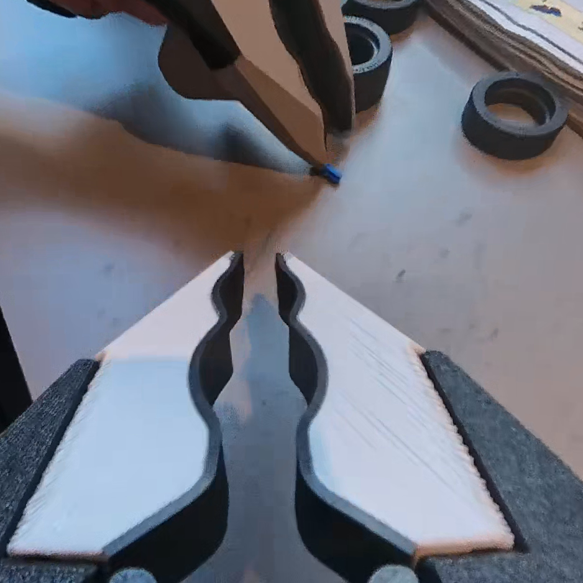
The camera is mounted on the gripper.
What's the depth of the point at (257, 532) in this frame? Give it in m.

0.153 m

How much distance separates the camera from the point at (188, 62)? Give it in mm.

197 mm

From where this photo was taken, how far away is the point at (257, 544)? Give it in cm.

15.2 cm

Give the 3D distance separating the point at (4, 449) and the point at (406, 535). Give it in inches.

2.4 in

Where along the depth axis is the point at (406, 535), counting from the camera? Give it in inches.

2.5 in

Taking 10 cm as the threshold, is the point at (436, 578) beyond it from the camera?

no

